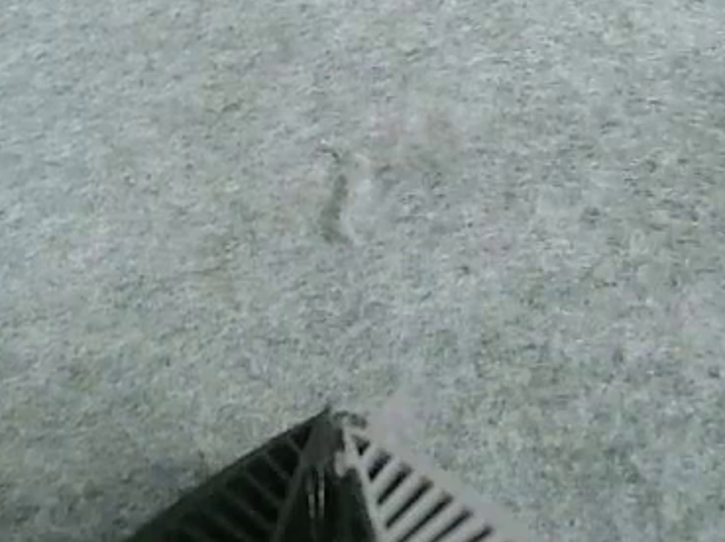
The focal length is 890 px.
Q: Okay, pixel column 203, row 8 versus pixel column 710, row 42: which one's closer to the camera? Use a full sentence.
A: Between pixel column 203, row 8 and pixel column 710, row 42, the one closer to the camera is pixel column 710, row 42.
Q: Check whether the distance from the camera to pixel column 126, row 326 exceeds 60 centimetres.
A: no
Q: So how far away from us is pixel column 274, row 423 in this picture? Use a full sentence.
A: Relative to the camera, pixel column 274, row 423 sits at a depth of 22.8 centimetres.
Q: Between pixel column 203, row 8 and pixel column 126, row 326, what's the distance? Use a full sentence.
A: A string stretched from pixel column 203, row 8 to pixel column 126, row 326 would measure 17.5 centimetres.
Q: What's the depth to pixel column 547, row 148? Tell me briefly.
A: Pixel column 547, row 148 sits 29.1 centimetres from the camera.
